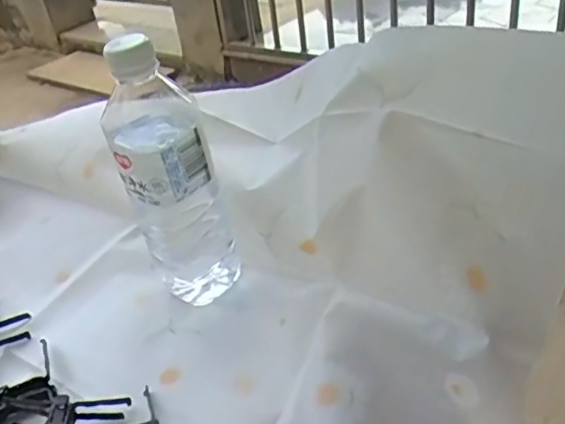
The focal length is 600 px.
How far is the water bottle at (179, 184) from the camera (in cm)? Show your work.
Opposite edges: (119, 35), (217, 297)
Physical span ≈ 20.8 cm
Span in the image = √((217 − 119)² + (297 − 35)²) = 280 px
Distance = focal length × physical span / span in the image = 600 × 20.8 / 280 = 44.6 cm
